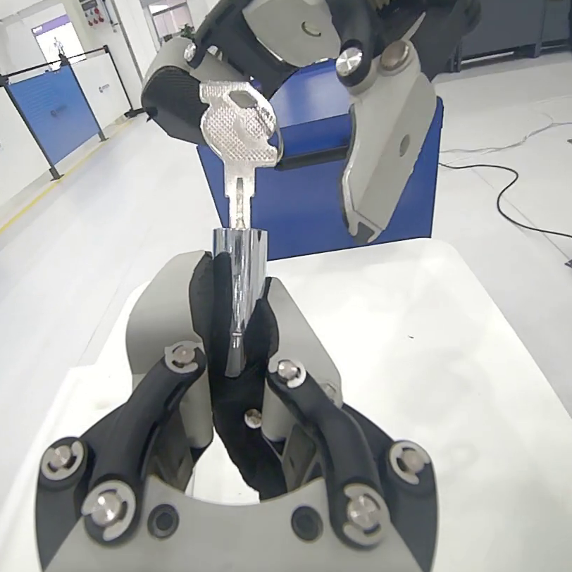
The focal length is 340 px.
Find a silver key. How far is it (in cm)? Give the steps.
Pixel: (239, 120)
Endpoints: (218, 155), (278, 150)
Size in the image = sqrt((278 - 218)^2 + (155 - 150)^2) = 60 px
Actual size: about 2.1 cm
Distance = focal length * actual size / size in the image = 340 * 2.1 / 60 = 11.9 cm
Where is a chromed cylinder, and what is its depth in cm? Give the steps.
Pixel: (246, 246)
Endpoints: (240, 229), (240, 372)
Size in the image = 372 - 229 = 143 px
Actual size: about 4.7 cm
Distance = focal length * actual size / size in the image = 340 * 4.7 / 143 = 11.2 cm
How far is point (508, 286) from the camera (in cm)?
119.8
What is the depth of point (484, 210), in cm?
156.2
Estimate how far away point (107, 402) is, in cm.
43.9
